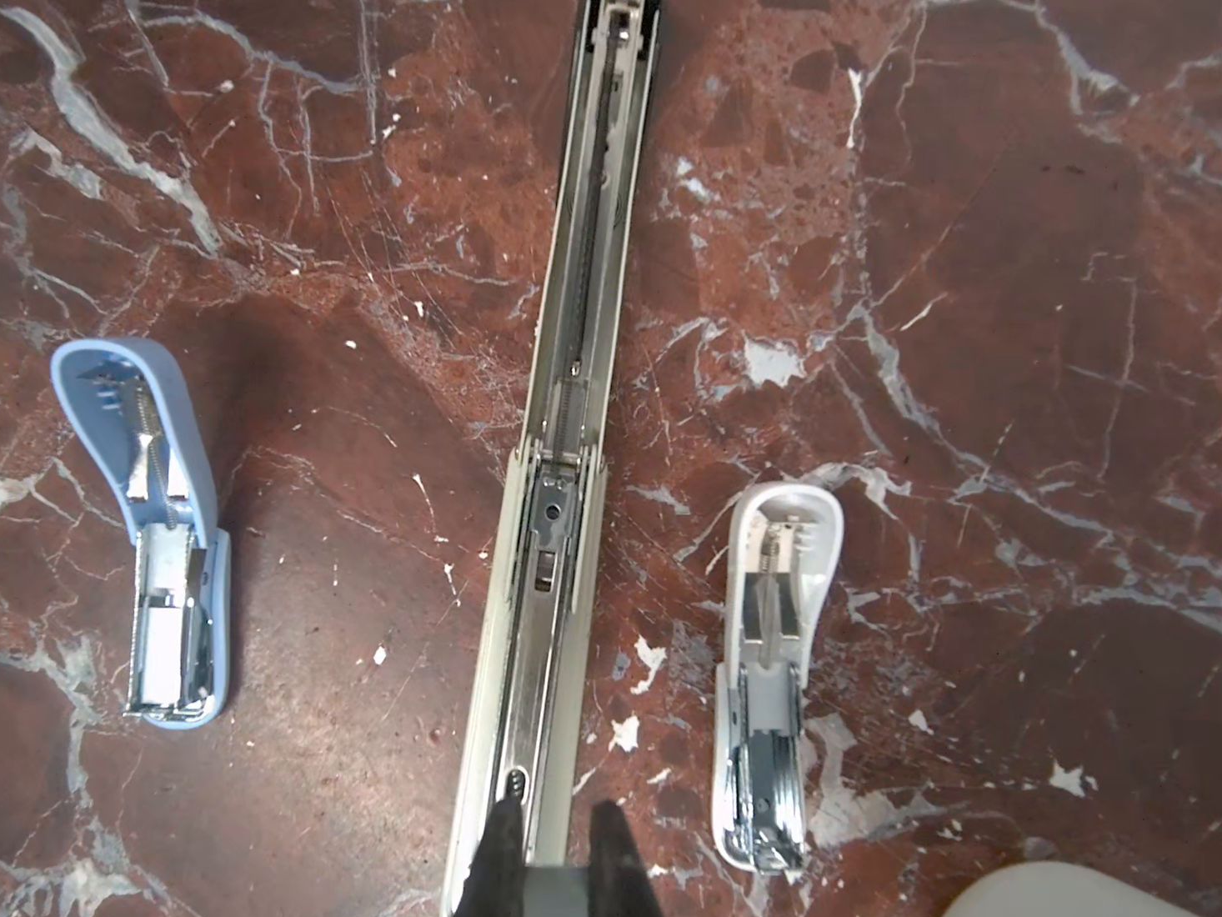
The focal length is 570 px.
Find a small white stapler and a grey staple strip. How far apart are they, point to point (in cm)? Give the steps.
Small white stapler: at (774, 676), depth: about 16.8 cm
Grey staple strip: at (553, 901), depth: about 7.8 cm
Difference across the image: about 6.6 cm
Depth difference = 16.8 - 7.8 = 9.0 cm
Straight-line distance = sqrt(difference across the image^2 + depth difference^2) = sqrt(6.6^2 + 9.0^2) = 11.2 cm
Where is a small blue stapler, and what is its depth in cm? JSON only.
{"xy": [159, 528], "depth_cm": 17.1}
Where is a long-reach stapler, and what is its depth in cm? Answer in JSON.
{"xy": [574, 434], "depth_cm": 16.4}
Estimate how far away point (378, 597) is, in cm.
18.5
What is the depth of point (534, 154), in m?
0.20
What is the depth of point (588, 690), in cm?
18.2
